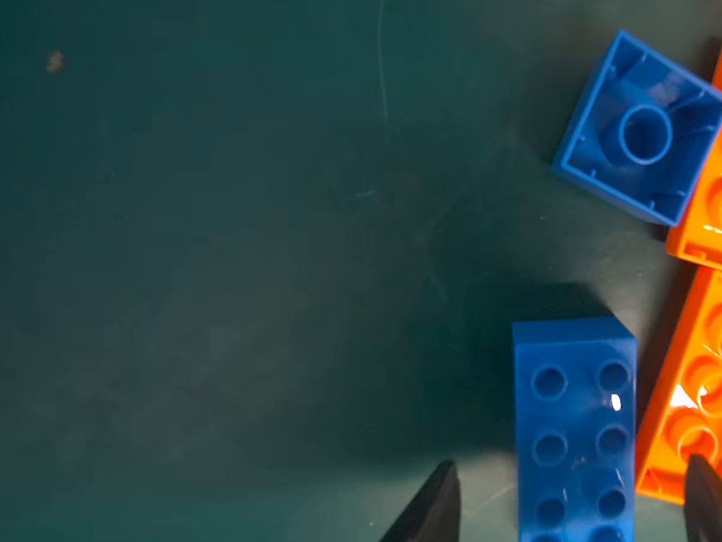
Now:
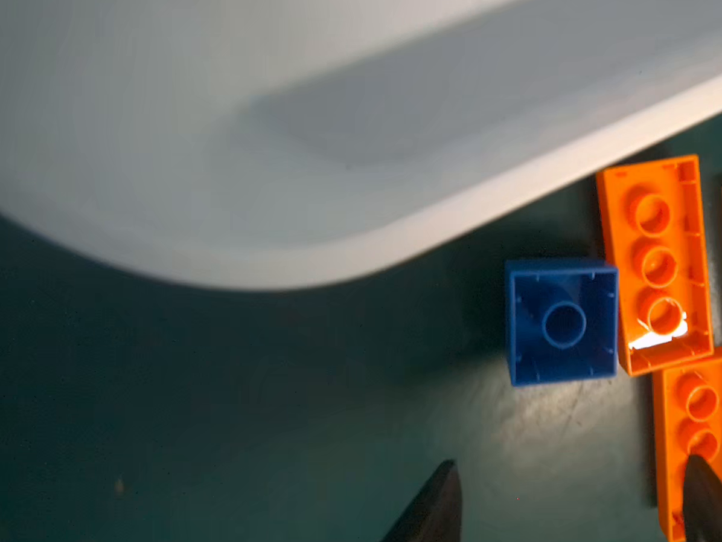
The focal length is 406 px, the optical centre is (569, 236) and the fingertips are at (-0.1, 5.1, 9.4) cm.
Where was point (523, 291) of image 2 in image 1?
[621, 62]
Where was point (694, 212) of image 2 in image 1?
out of view
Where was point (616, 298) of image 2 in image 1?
[709, 146]
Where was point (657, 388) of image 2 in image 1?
[696, 294]
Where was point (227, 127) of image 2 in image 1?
out of view
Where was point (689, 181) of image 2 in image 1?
out of view
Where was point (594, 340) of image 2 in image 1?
[667, 176]
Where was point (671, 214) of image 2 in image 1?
out of view
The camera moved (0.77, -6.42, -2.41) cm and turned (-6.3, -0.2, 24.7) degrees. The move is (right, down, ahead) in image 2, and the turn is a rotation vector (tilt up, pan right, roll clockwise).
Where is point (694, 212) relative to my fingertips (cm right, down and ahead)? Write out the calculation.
In image 1: out of view, so can't triangulate
Estimated depth ≈ 13.5 cm
Right of the camera = (x − centre x) × depth ÷ focal length = (694 − 569) × 13.5 ÷ 406 = 4.2 cm
Down from the camera = (y − centre y) × depth ÷ focal length = (212 − 236) × 13.5 ÷ 406 = -0.8 cm
From the fingertips = (right, down, depth) − fingertips = (4.2, -0.8, 13.5) − (-0.1, 5.1, 9.4) = (4.3, -5.9, 4.1) cm
Between the fingers? no
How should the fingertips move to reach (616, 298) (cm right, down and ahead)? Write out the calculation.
In image 1: (709, 146)
Lens distortion: small
Without the rotation = (709, 146) rotated by (6.3, 0.2, -24.7) degrees = (654, 46)
Shift in y = 46 − 298 = -252 px
Pixels from centre = 46 − 236 = -190 px
Depth = (focal length × move down − pixels from centre × move ahead) ÷ shift = (406 × (-6.42) − (-190) × (-2.41)) ÷ (-252) = (-2606.52 − 457.9) ÷ (-252) = -3064.42 ÷ (-252) = 12.2 cm
Right of the camera ≈ 1.4 cm
Down from the camera ≈ 1.7 cm
From the fingertips = (right, down, depth) − fingertips = (1.4, 1.7, 12.2) − (-0.1, 5.1, 9.4) = (1.5, -3.4, 2.8) cm
Between the fingers? no
